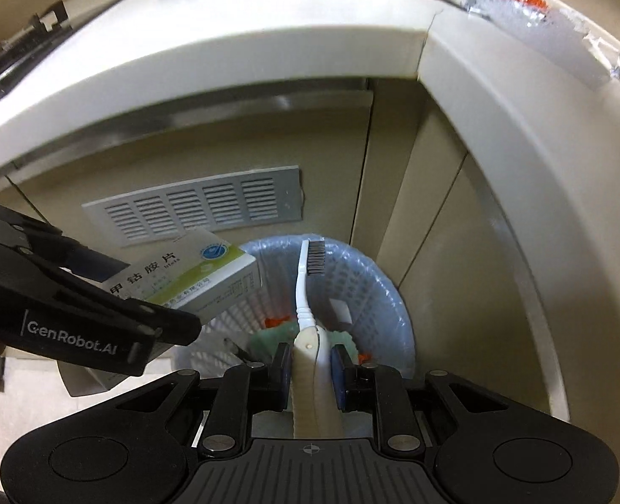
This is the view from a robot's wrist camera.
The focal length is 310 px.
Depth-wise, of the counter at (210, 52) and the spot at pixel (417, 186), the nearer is the counter at (210, 52).
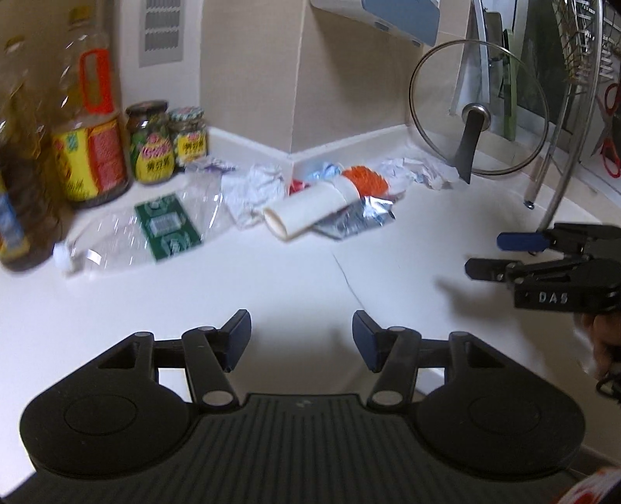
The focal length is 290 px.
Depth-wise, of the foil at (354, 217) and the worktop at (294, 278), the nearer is the worktop.
